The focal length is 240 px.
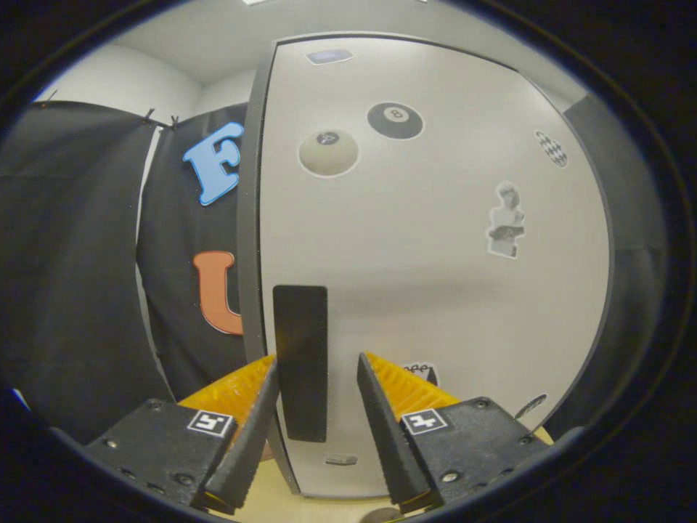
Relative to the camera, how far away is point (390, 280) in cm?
15.2

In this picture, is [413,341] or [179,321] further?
[179,321]

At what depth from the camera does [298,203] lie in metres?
0.16

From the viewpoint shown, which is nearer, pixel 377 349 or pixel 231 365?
pixel 377 349

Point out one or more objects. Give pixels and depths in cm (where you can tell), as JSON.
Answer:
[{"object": "booth wall", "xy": [59, 277]}, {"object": "door handle", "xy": [300, 363]}, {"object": "shoe cabinet door", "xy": [437, 277], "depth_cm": 15.0}]

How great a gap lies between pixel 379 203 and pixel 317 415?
0.17 m

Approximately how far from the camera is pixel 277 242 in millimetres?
157

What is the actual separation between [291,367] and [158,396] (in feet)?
3.32

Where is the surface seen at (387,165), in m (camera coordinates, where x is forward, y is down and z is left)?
(0.153, -0.077, -0.029)

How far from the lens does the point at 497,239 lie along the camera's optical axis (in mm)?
146

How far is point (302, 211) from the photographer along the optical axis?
156 millimetres

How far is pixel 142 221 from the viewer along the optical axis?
0.69 metres

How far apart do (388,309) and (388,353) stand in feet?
0.12

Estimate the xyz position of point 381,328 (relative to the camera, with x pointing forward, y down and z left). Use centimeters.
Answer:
(15.2, 5.1, -2.3)

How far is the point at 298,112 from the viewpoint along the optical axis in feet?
0.52

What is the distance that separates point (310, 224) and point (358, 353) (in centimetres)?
10.6

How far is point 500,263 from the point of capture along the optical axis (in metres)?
0.15

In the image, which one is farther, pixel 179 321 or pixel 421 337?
pixel 179 321
